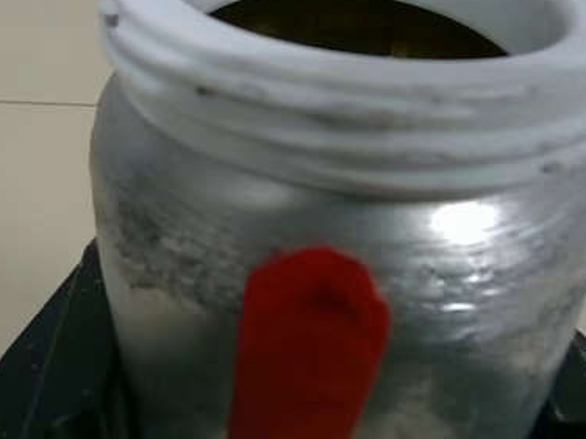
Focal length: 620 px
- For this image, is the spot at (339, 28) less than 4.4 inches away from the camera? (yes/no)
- yes
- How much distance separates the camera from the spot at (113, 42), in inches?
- 2 inches
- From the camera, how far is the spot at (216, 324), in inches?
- 2 inches
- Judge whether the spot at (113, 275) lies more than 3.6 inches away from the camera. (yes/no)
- no
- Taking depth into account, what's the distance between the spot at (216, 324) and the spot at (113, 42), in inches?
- 1 inch
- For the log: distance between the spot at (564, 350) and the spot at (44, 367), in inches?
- 2 inches
